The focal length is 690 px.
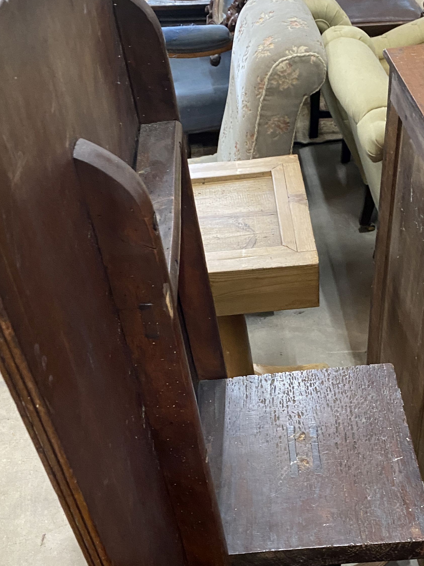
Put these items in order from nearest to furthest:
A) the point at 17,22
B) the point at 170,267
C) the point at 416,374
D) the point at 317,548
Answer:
the point at 17,22 < the point at 170,267 < the point at 317,548 < the point at 416,374

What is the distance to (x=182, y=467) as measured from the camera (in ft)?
2.41

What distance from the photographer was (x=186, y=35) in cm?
248

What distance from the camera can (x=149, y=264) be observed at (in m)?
0.59

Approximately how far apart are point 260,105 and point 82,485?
151 centimetres

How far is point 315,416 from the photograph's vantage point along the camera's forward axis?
109 cm

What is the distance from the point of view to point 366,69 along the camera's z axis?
6.90ft

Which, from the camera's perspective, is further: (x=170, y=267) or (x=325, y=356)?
(x=325, y=356)

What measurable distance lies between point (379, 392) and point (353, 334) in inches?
46.7

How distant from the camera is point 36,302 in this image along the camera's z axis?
1.42 ft

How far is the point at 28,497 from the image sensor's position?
1896mm

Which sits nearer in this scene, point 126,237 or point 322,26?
point 126,237

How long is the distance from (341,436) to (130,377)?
517 millimetres

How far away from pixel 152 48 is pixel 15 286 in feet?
1.62

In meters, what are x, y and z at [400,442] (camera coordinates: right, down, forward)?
(0.29, 0.25, 1.03)

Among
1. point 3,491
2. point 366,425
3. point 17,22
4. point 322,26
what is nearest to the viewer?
point 17,22

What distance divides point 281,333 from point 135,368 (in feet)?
5.62

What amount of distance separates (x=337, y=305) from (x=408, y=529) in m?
1.55

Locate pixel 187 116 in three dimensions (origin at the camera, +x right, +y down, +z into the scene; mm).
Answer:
(-91, -639, 2749)

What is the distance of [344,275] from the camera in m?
2.54

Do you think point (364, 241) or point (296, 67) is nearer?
point (296, 67)

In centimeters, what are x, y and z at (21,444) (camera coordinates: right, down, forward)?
(-57, 48, 205)

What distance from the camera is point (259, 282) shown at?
158 cm
